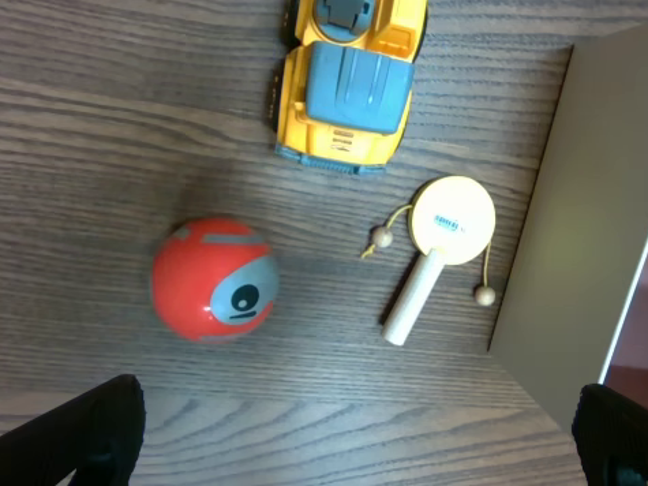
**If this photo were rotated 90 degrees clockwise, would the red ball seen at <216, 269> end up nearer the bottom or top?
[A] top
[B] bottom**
A

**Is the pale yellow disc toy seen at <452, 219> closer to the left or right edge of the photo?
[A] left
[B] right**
B

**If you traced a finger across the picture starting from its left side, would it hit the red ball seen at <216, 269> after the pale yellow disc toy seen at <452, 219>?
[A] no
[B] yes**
A

